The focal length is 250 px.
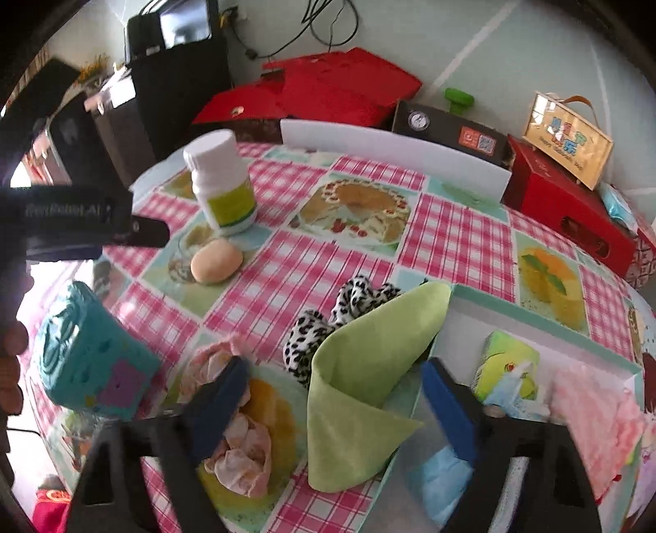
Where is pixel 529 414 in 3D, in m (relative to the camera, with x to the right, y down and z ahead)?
(0.107, 0.068, 0.093)

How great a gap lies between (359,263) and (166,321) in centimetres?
18.3

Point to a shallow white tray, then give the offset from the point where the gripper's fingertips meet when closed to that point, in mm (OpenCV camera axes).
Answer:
(545, 328), offset (177, -4, 23)

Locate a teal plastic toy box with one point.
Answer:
(90, 365)

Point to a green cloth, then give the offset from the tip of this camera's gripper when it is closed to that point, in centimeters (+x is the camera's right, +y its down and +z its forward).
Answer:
(361, 381), offset (1.5, 1.4, 0.1)

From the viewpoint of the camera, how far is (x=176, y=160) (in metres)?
0.374

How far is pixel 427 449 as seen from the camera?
128mm

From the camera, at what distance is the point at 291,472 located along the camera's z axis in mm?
125

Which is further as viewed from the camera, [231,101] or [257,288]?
[231,101]

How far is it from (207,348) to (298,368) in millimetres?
74

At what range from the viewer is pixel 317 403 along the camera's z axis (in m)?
0.112

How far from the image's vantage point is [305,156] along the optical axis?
33.5 cm

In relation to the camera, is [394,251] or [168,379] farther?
[394,251]

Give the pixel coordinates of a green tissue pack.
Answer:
[509, 369]

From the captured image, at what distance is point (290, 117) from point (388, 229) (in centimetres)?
32.9

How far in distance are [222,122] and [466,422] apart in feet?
2.651

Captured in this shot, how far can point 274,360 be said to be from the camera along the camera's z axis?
0.560 feet

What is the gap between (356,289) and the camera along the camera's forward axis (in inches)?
6.57

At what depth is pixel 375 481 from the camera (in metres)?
0.121

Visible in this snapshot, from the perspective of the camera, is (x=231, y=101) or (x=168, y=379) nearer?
(x=168, y=379)

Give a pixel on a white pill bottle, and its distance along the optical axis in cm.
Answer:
[222,185], 19.9 cm

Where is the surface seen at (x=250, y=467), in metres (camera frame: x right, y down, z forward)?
(-0.047, 0.102, 0.112)

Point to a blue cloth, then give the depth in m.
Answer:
(443, 480), 0.094 m
